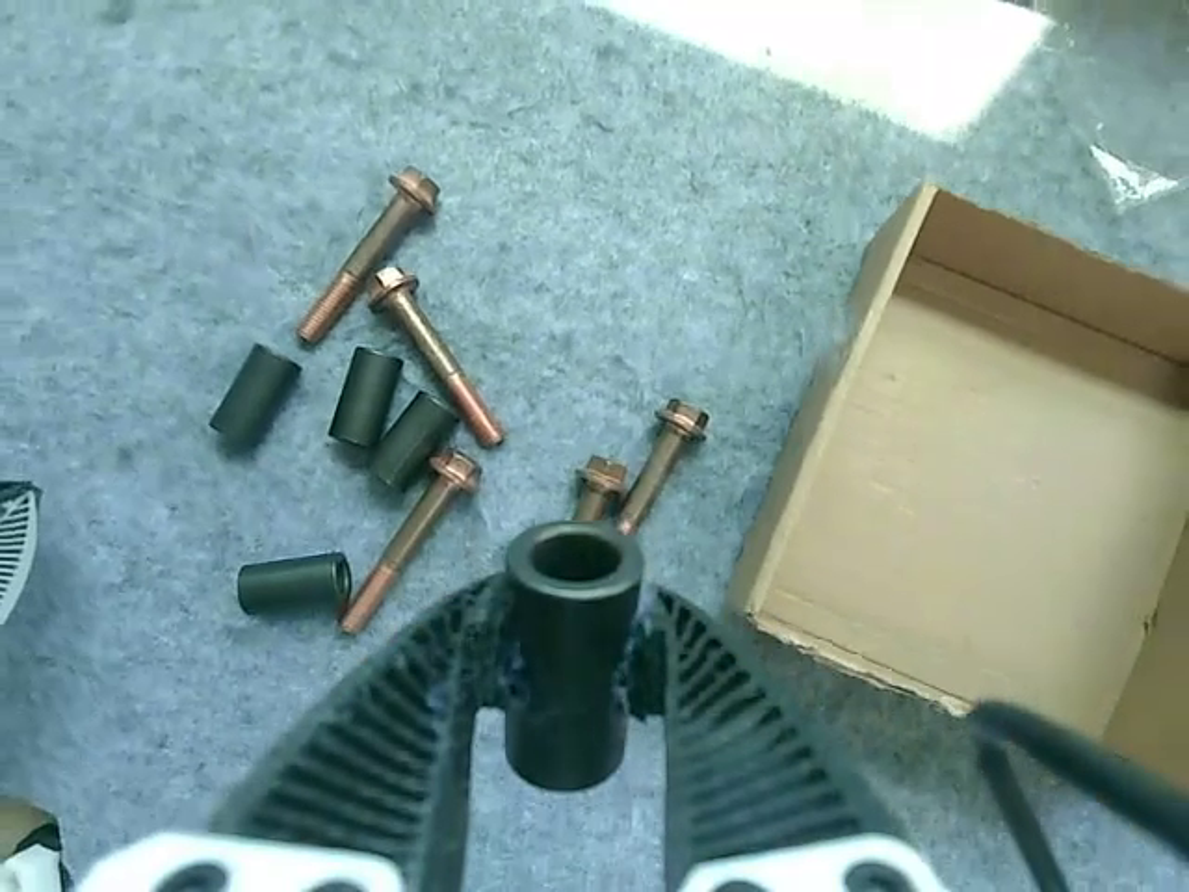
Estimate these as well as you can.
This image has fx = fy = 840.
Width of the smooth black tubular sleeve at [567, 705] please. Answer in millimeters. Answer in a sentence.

From the image, the width of the smooth black tubular sleeve at [567, 705] is estimated at 16 millimeters.

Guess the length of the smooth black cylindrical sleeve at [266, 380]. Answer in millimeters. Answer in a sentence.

Based on the photo, the length of the smooth black cylindrical sleeve at [266, 380] is estimated at 36 millimeters.

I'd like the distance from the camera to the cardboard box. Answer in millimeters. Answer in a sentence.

The distance from the camera to the cardboard box comes out to 308 millimeters.

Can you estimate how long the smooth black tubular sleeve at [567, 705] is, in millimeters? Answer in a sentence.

At full length, the smooth black tubular sleeve at [567, 705] measures close to 38 millimeters.

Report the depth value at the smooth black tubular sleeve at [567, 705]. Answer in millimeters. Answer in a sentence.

From where the picture was taken, the smooth black tubular sleeve at [567, 705] is about 114 millimeters away.

